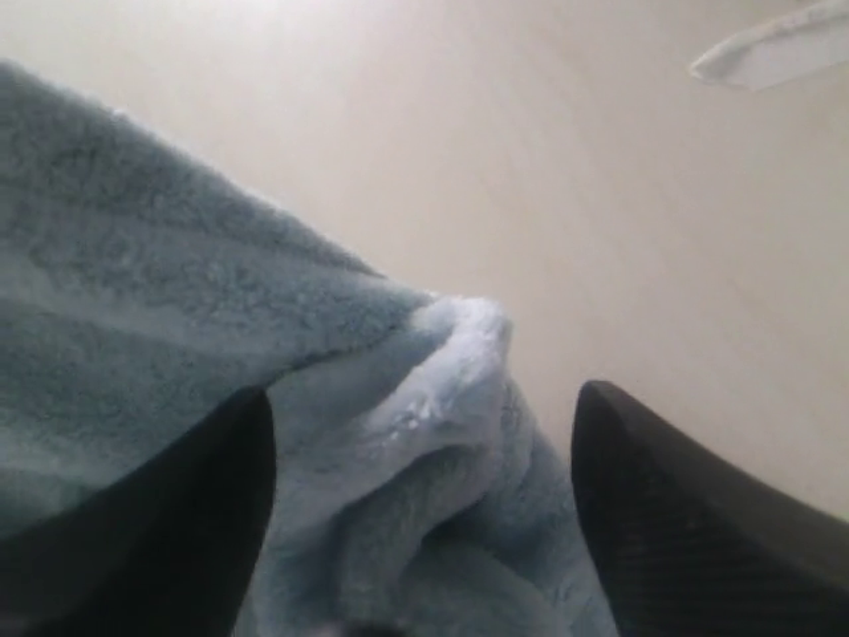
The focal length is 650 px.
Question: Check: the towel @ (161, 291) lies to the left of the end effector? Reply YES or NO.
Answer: YES

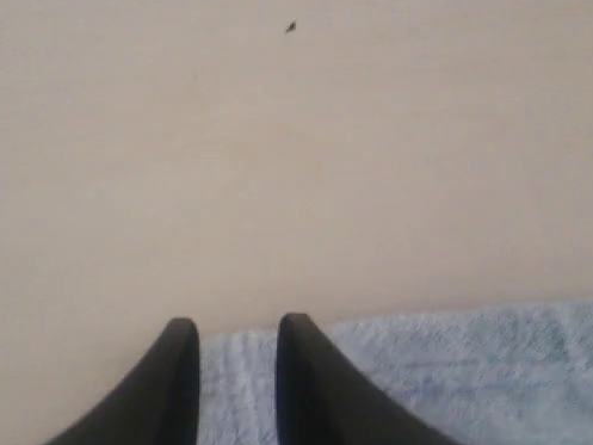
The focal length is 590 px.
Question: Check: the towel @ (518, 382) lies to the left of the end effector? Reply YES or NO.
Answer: NO

